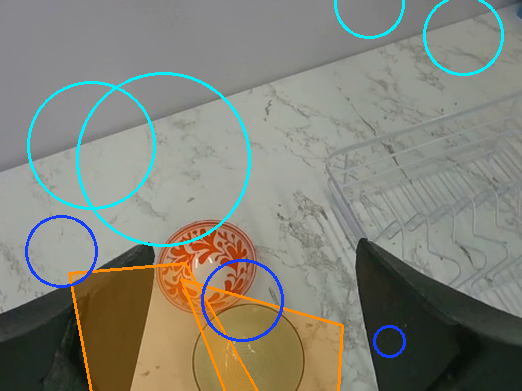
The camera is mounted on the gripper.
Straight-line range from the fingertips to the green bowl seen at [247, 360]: 34.4 cm.
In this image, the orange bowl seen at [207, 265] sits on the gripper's left.
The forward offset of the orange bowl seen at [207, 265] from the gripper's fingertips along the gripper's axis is 18.9 cm.
